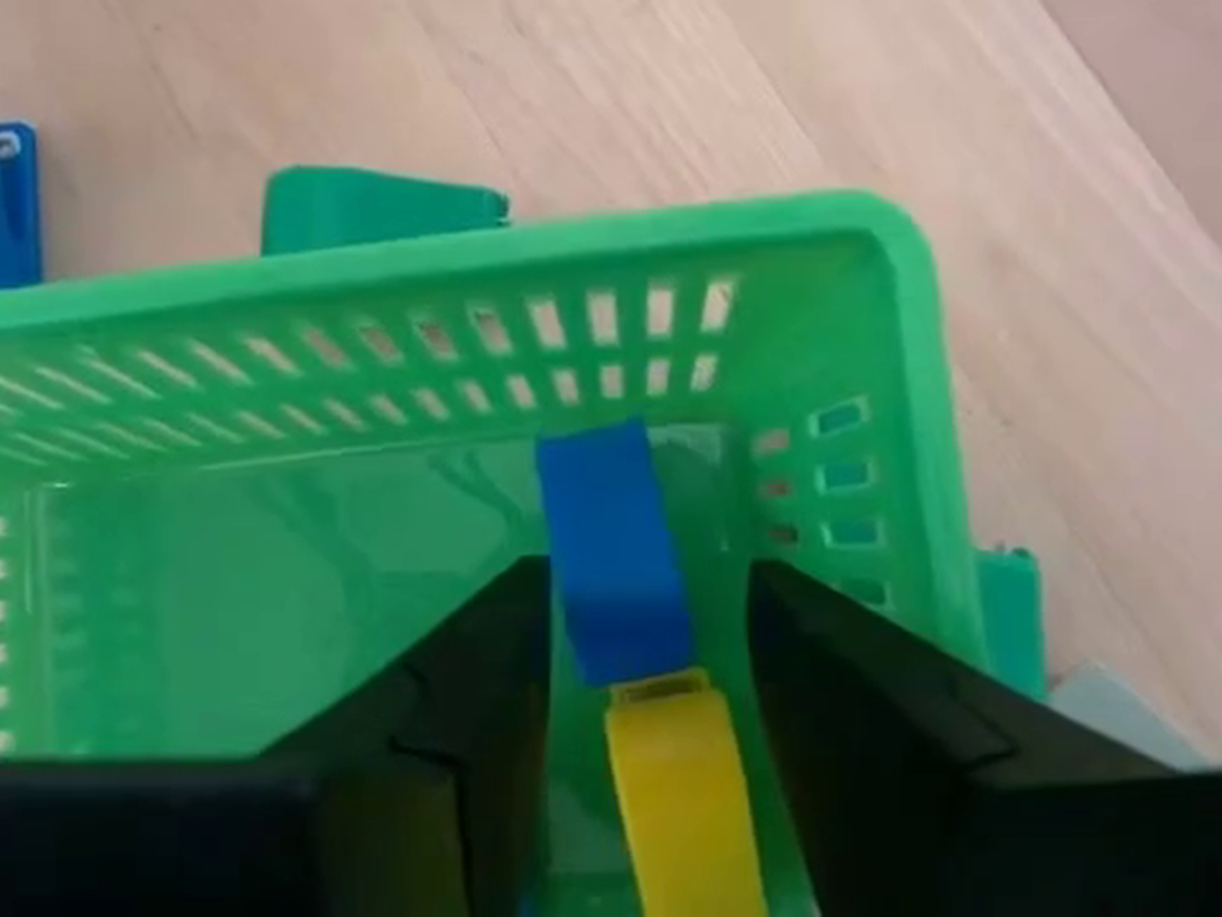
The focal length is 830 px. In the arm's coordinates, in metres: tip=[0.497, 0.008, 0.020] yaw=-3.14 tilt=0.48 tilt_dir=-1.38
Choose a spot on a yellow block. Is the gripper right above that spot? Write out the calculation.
Yellow block: at (678, 778)
Going straight down, the gripper lands at: (663, 601)
Offset right in the image ~ 0.002 m
Offset up in the image ~ -0.022 m
Image right, in the arm's axes = (cos(yaw), sin(yaw)) = (cos(-3.14), sin(-3.14)) = (-1.000, -0.002)
Image up, in the arm's axes = (-sin(yaw), cos(yaw)) = (0.002, -1.000)
Move = offset right * image right + offset up * image up = 0.002 * (-1.000, -0.002) + (-0.022) * (0.002, -1.000) = (-0.002, 0.022) m
Goal = tip + move = (0.497, 0.008) + (-0.002, 0.022) = (0.495, 0.030) m
Length of the move = sqrt((-0.002)**2 + 0.022**2) = 0.022 m
Lined up (within 0.02 m)? 0.022 >= 0.02, so no
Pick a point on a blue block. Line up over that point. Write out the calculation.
Blue block: at (627, 622)
Going straight down, the gripper lands at: (663, 601)
Offset right in the image ~ -0.004 m
Offset up in the image ~ -0.002 m
Image right, in the arm's axes = (cos(yaw), sin(yaw)) = (cos(-3.14), sin(-3.14)) = (-1.000, -0.002)
Image up, in the arm's axes = (-sin(yaw), cos(yaw)) = (0.002, -1.000)
Move = offset right * image right + offset up * image up = -0.004 * (-1.000, -0.002) + (-0.002) * (0.002, -1.000) = (0.004, 0.002) m
Goal = tip + move = (0.497, 0.008) + (0.004, 0.002) = (0.501, 0.010) m
Length of the move = sqrt(0.004**2 + 0.002**2) = 0.004 m
Lined up to begin with (within 0.02 m)? 0.004 < 0.02, so yes
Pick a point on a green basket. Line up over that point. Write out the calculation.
Green basket: at (113, 467)
Going straight down, the gripper lands at: (663, 601)
Offset right in the image ~ -0.093 m
Offset up in the image ~ 0.020 m
Image right, in the arm's axes = (cos(yaw), sin(yaw)) = (cos(-3.14), sin(-3.14)) = (-1.000, -0.002)
Image up, in the arm's axes = (-sin(yaw), cos(yaw)) = (0.002, -1.000)
Move = offset right * image right + offset up * image up = -0.093 * (-1.000, -0.002) + 0.020 * (0.002, -1.000) = (0.093, -0.020) m
Goal = tip + move = (0.497, 0.008) + (0.093, -0.020) = (0.590, -0.012) m
Length of the move = sqrt(0.093**2 + (-0.020)**2) = 0.095 m
Lined up to begin with (within 0.02 m)? 0.095 >= 0.02, so no
